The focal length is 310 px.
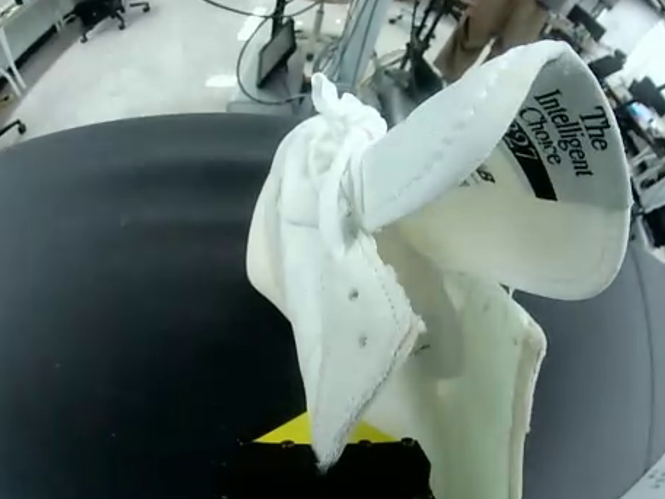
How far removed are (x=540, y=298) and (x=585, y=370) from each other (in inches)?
3.85

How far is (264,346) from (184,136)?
18.5cm

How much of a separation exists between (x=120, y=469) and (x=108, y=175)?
217mm

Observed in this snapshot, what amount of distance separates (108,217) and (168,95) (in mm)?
1527

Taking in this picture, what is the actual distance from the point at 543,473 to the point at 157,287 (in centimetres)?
33.2

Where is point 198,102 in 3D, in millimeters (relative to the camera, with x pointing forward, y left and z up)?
(1291, 644, 746)

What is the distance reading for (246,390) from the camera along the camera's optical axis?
156 millimetres

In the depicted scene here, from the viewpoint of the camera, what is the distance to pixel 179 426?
0.453 ft

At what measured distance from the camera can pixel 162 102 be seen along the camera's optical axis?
1264mm

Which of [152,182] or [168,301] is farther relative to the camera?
[152,182]

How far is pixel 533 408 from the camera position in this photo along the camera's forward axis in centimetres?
18.4

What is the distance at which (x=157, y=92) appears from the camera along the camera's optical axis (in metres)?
1.295

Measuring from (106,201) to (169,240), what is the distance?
0.238 feet

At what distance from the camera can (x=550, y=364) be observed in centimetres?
20.3

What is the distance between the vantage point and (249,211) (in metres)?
0.205

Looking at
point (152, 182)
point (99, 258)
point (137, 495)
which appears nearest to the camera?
point (137, 495)

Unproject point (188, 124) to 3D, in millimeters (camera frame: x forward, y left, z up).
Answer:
(232, 123, 113)

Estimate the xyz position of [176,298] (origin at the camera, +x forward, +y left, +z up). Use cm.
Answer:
(17.0, 9.6, -2.8)

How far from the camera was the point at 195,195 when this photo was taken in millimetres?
203

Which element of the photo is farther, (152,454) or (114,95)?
(114,95)

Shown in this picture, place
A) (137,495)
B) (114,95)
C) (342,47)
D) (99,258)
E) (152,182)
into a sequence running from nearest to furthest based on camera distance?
(137,495) < (99,258) < (152,182) < (342,47) < (114,95)

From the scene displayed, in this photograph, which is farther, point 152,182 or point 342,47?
point 342,47

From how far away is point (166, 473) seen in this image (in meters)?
0.123
